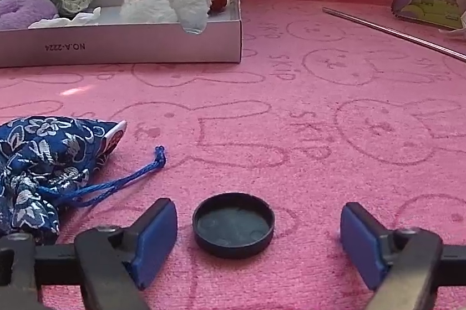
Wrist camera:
Which side of the image is free of the blue pouch, right or left? Return JSON. Answer: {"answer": "right"}
If rows were numbered upward starting from the bottom edge, which of the black lid or the blue pouch would be in a lower-numbered row? Return JSON. Answer: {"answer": "the black lid"}
With the camera turning rightward, would whatever is at the centre of the current view leave the shot later or earlier than the blue pouch? Return JSON. Answer: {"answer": "later"}
If a horizontal line sweeps down the photo from its top edge, which would it touch first, the blue pouch or the black lid? Return JSON. Answer: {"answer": "the blue pouch"}
